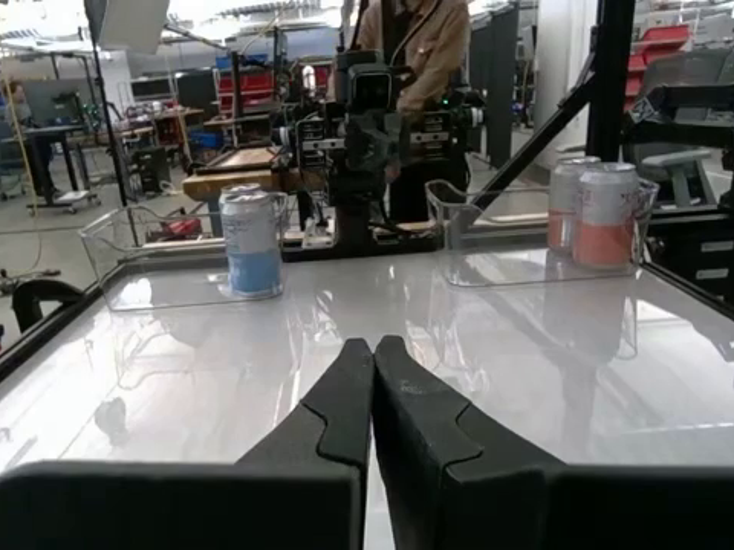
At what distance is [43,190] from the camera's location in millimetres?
4195

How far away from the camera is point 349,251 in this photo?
769mm

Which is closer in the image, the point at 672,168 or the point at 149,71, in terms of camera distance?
the point at 672,168

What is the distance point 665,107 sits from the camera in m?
0.81

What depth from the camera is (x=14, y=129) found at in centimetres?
393.6

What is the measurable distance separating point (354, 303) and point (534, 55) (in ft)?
14.73

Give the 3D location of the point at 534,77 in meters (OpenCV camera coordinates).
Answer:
(1.443, -1.716, 4.414)

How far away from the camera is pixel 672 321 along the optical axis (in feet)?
1.69

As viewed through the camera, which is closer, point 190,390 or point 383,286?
point 190,390

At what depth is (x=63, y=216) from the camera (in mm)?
4117

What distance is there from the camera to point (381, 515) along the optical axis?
0.980ft

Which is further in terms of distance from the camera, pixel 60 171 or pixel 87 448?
pixel 60 171

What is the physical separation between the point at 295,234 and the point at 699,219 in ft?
1.98

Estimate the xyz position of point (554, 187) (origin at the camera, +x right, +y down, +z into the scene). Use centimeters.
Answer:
(24.3, -11.5, 66.7)

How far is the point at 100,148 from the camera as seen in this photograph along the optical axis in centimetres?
479.2

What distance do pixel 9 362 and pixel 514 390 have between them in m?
0.50

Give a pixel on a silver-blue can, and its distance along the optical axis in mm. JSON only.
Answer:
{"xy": [251, 240], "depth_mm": 610}

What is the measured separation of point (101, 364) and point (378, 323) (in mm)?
297
